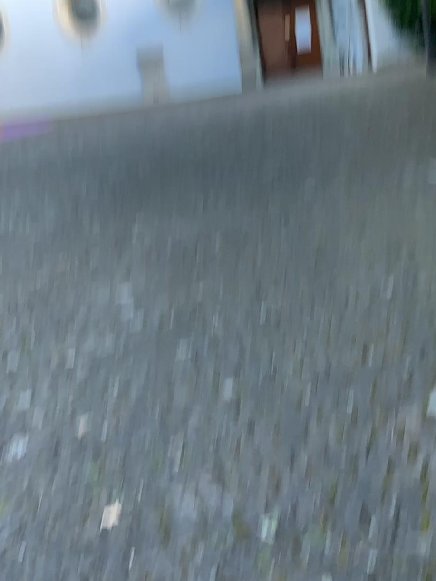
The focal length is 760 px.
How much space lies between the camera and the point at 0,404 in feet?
9.34

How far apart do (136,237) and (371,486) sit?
282 centimetres

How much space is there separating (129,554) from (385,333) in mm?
1293

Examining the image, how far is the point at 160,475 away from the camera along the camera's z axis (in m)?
2.21

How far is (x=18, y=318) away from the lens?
3.64 m

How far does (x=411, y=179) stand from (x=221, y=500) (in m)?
3.04

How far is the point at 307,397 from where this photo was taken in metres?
2.46

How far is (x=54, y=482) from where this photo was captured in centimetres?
228

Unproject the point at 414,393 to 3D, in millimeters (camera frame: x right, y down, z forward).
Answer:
(592, 309, 2363)

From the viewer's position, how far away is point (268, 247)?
3.94 metres

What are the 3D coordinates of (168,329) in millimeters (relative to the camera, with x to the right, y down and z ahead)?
(-207, 161, 3191)

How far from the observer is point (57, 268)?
13.9 feet

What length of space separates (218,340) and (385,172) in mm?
2331

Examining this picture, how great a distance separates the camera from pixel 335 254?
3.65m

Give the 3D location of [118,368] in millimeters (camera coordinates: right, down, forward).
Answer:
(-379, 296, 2932)

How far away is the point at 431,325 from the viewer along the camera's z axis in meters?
2.76
